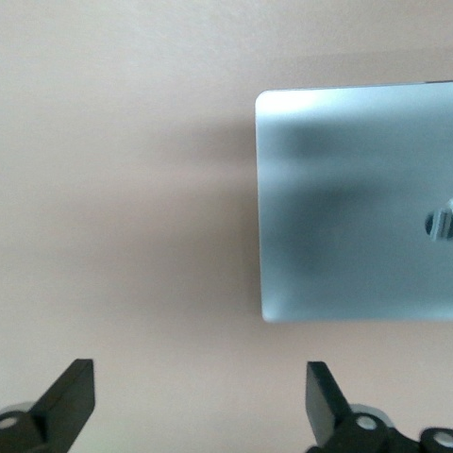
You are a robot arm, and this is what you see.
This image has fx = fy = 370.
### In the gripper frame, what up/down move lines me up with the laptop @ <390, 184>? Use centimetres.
8.8 up

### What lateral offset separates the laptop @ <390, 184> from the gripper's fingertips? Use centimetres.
14.3 to the right

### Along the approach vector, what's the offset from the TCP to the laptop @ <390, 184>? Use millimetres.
137

